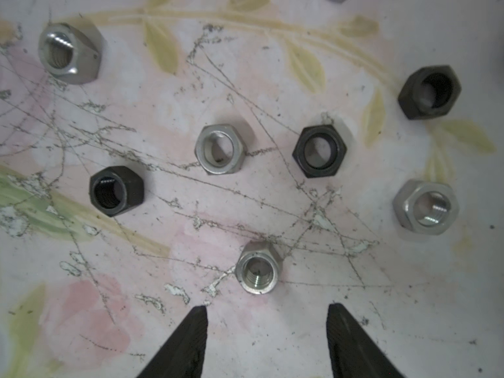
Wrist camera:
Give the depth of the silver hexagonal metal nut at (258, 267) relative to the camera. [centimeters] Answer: Close to 12.5 centimeters.
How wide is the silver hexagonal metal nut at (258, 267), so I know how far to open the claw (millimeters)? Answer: Looks like 23 millimeters.
